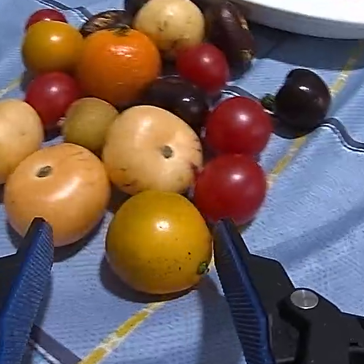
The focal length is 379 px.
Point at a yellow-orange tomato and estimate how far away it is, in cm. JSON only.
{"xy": [159, 244], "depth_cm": 11.6}
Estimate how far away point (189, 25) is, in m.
0.204
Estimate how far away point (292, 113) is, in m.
0.177
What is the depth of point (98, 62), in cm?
18.4
